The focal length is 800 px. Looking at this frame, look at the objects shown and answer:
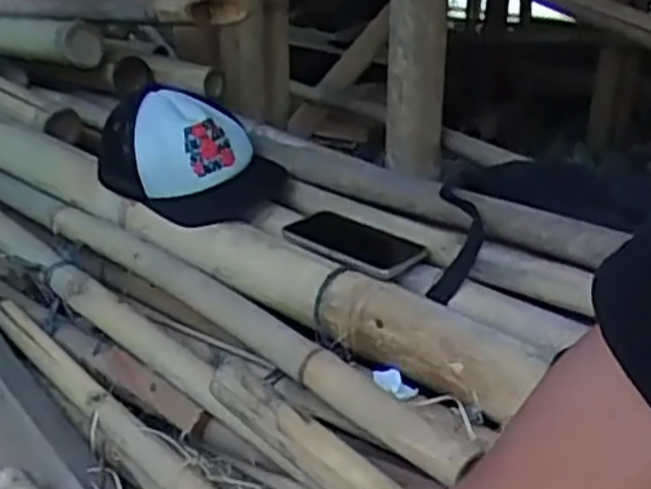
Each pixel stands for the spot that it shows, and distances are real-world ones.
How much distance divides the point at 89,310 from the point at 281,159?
1.013 feet

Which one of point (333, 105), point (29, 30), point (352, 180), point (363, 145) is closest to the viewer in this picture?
point (352, 180)

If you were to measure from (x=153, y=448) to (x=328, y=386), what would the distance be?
18.1 cm

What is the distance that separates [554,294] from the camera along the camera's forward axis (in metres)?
0.778

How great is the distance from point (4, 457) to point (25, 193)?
576 millimetres

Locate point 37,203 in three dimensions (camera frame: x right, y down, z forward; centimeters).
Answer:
(-41.0, -5.8, 115.2)

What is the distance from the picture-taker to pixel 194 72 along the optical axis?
1254 millimetres

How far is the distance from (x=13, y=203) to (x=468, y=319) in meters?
0.733

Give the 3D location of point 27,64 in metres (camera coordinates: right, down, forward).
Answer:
(-0.547, -0.331, 1.488)

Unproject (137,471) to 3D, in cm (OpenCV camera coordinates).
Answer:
(-18.0, 21.7, 76.9)

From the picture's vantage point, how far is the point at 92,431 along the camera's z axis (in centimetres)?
82.1

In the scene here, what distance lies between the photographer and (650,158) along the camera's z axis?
84.57 inches

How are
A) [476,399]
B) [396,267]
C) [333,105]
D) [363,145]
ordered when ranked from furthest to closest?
[363,145]
[333,105]
[396,267]
[476,399]

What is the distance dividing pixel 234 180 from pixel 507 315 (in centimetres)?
38.8

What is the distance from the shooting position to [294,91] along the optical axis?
168.7cm

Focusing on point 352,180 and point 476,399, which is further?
point 352,180

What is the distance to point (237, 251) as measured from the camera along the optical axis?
90.5 cm

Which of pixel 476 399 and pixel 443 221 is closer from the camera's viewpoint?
pixel 476 399

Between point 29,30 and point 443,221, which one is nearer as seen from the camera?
point 443,221

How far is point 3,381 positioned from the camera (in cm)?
77.2

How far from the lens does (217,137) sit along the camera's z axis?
100.6cm

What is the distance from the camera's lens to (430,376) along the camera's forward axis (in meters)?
0.766

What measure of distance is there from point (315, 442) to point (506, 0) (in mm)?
2136
